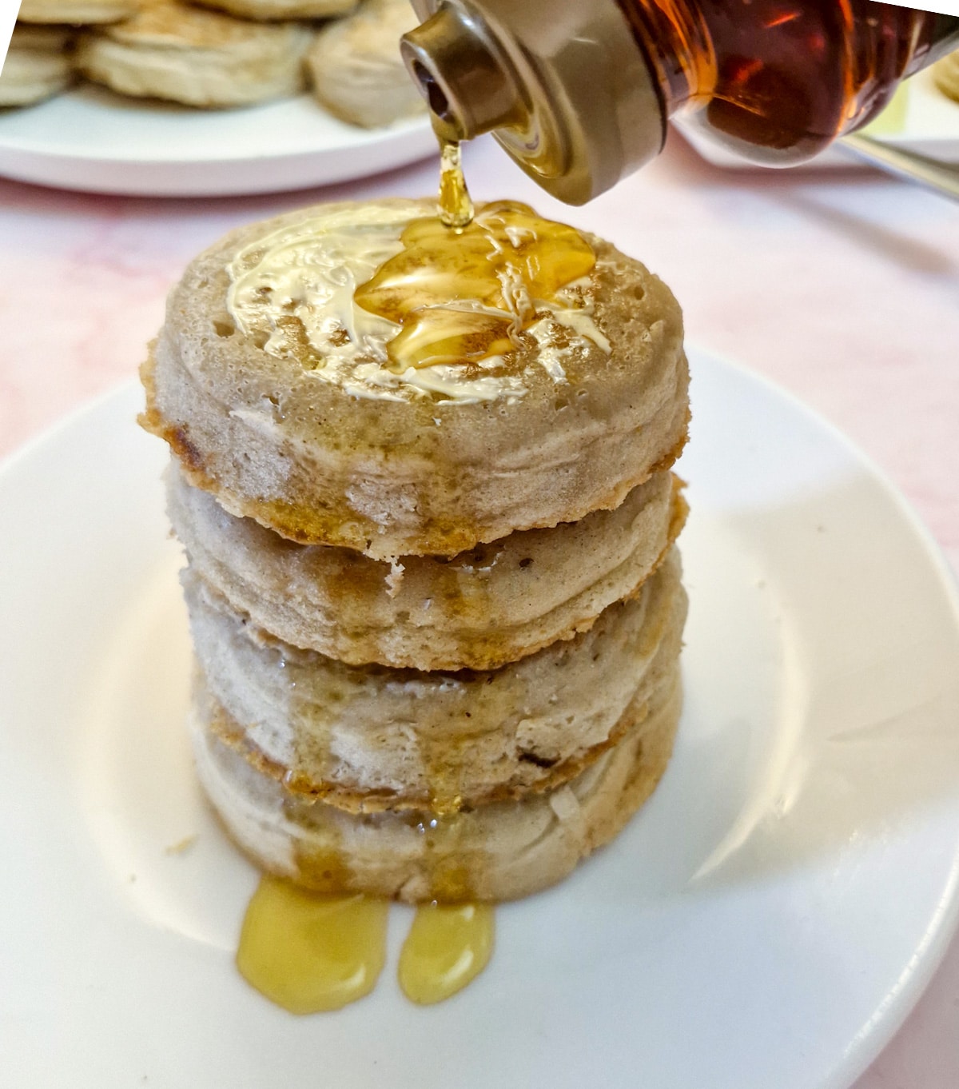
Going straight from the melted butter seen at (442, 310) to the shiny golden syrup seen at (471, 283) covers 0.01 m.
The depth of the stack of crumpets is 0.24 m.
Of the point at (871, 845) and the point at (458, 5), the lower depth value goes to the point at (458, 5).
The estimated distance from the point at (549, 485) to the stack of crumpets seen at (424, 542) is 0.02 m.
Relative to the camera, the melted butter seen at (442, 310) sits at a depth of 0.25 m.
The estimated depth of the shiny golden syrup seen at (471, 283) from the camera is 0.26 m.
